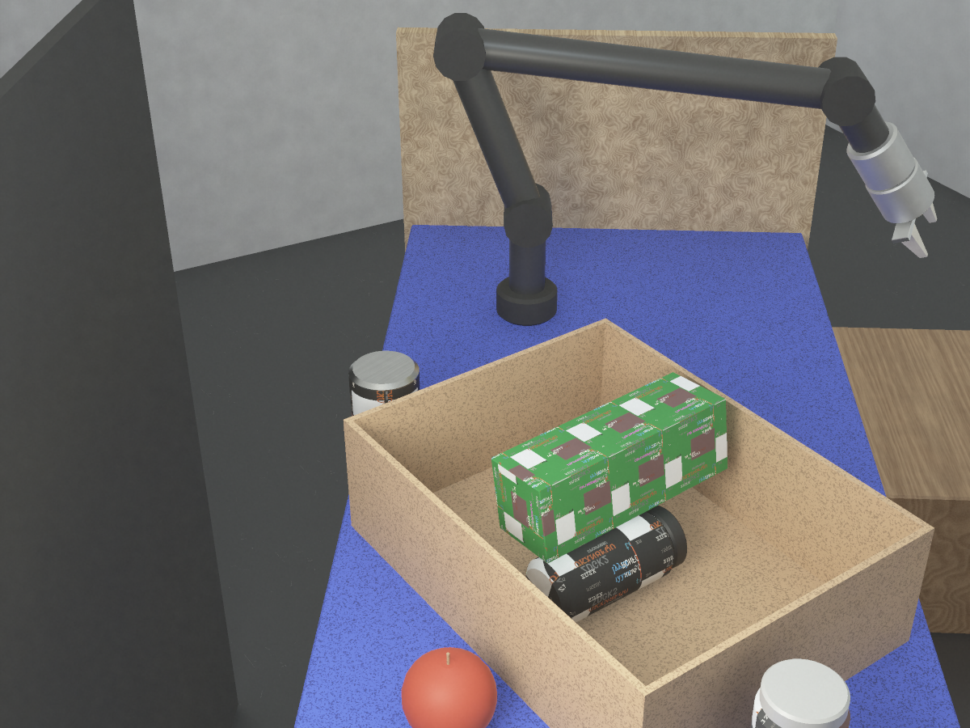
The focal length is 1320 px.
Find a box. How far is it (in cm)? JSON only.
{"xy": [609, 465], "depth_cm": 108.3}
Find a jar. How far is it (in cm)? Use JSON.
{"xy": [612, 564], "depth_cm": 109.2}
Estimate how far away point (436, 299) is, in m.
1.581
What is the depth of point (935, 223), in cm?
385.4
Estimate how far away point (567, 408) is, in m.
1.323
